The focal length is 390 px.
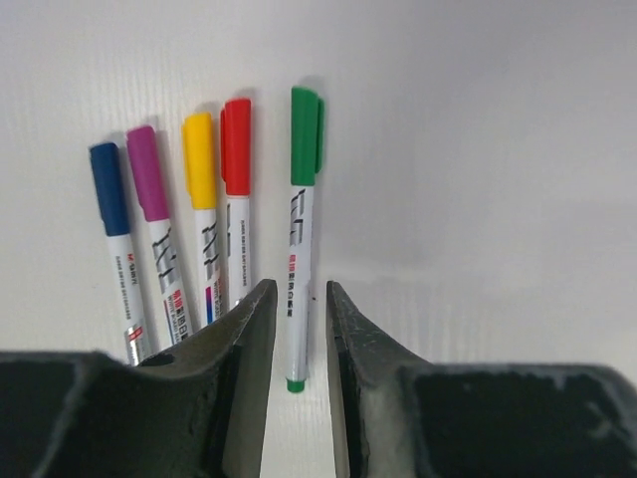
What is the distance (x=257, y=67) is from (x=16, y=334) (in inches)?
7.15

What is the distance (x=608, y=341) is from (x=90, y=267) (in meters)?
0.26

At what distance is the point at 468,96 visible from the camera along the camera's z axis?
0.561ft

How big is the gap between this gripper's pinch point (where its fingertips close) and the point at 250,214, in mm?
57

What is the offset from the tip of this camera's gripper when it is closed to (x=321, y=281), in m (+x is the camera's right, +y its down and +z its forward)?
(0.001, 0.000, 0.038)

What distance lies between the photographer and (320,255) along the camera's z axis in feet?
0.61

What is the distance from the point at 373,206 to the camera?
180mm

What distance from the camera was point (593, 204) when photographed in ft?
0.57

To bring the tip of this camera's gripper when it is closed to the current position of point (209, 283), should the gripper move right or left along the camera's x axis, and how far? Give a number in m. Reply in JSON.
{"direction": "left", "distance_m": 0.052}

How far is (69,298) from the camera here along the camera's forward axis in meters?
0.20

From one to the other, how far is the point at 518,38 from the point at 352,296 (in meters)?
0.14

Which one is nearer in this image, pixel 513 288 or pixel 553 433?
pixel 553 433

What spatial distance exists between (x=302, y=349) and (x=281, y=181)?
3.21 inches

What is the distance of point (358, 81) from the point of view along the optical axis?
0.17m

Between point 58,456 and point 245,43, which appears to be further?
point 245,43

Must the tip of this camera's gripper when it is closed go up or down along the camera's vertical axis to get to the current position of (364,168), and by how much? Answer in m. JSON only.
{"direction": "up", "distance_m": 0.052}

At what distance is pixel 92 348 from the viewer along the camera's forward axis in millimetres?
198

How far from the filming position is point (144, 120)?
7.06 inches

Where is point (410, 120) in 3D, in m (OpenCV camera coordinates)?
(0.042, -0.054, 0.174)

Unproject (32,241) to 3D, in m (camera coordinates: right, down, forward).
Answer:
(-0.141, 0.000, 0.191)

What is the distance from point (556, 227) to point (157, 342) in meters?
0.20

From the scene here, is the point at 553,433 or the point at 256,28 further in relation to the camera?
the point at 256,28

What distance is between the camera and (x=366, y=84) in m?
0.17

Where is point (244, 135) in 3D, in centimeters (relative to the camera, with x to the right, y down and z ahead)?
(-3.2, -4.7, 17.2)

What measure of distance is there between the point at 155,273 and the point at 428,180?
0.449 ft
